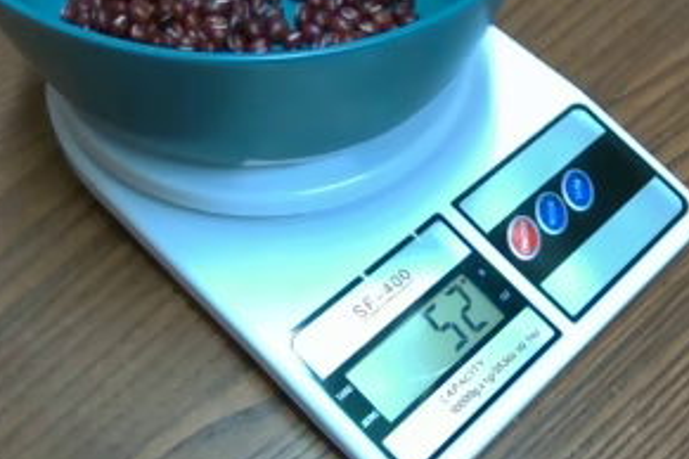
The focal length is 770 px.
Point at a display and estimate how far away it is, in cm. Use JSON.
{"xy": [451, 322], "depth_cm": 23.5}
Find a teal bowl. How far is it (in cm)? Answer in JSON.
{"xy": [219, 107], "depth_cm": 18.2}
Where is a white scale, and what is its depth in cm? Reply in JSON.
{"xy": [417, 263], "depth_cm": 24.0}
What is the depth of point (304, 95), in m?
0.181
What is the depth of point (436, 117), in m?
0.245
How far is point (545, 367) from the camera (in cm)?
23.5
